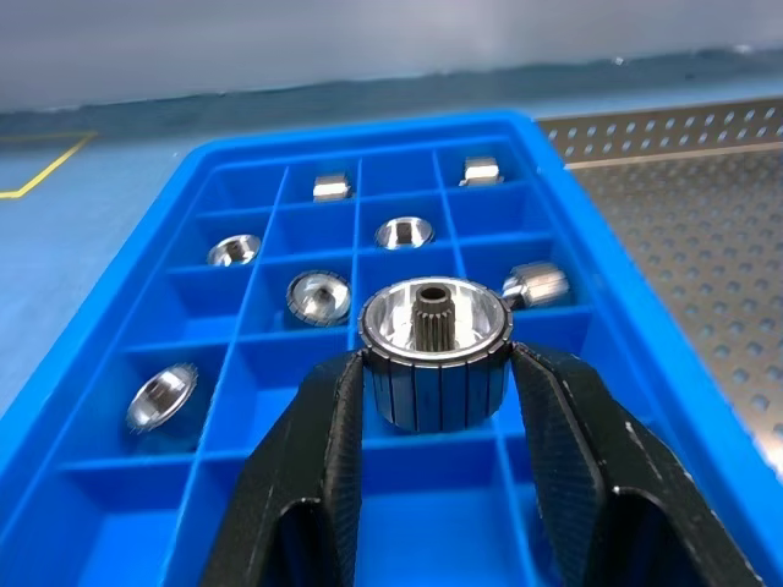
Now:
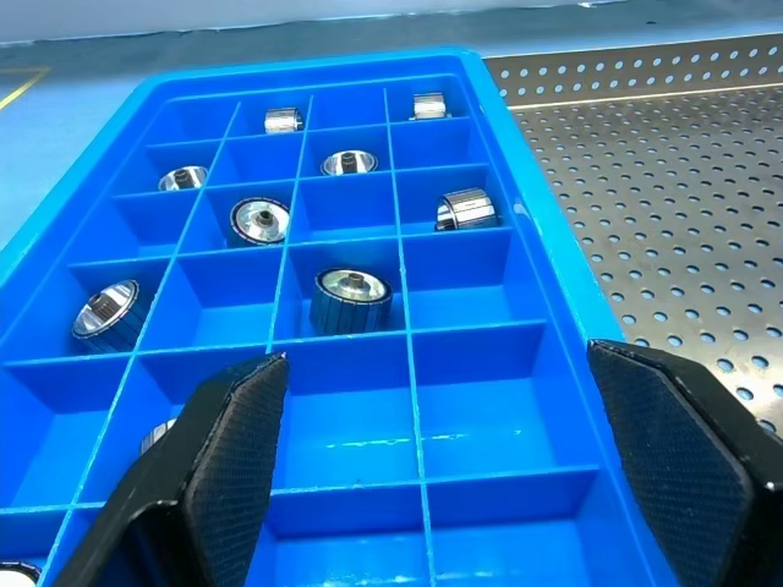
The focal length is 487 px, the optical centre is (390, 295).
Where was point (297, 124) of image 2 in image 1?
[347, 189]
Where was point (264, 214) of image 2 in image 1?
[323, 290]
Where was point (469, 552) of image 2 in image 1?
out of view
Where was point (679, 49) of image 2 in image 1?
[733, 107]
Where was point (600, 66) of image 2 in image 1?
[650, 125]
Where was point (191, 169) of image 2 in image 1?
[242, 238]
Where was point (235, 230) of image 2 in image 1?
[293, 308]
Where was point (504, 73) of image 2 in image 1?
[552, 133]
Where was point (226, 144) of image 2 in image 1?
[278, 214]
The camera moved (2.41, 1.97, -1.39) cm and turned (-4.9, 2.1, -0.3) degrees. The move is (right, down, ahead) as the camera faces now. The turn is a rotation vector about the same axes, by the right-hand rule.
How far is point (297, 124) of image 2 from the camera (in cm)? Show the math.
Match in image 1: (347, 189)
Lens distortion: small
Corrected for the turn = (347, 189) rotated by (4.9, -2.1, 0.3) degrees = (328, 144)
Shift in x = 328 - 297 = 31 px
Pixels from centre = 328 - 390 = -62 px
Depth = (focal length * move right - pixels from centre * move ahead) / shift = (487 * 2.41 - (-62) * (-1.39)) / 31 = (1173.67 - 86.18) / 31 = 1087.49 / 31 = 35.1 cm
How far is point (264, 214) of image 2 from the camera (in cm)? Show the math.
Match in image 1: (323, 290)
Lens distortion: small
Corrected for the turn = (323, 290) rotated by (4.9, -2.1, 0.3) degrees = (304, 248)
Shift in x = 304 - 264 = 40 px
Pixels from centre = 304 - 390 = -86 px
Depth = (focal length * move right - pixels from centre * move ahead) / shift = (487 * 2.41 - (-86) * (-1.39)) / 40 = (1173.67 - 119.54) / 40 = 1054.13 / 40 = 26.4 cm
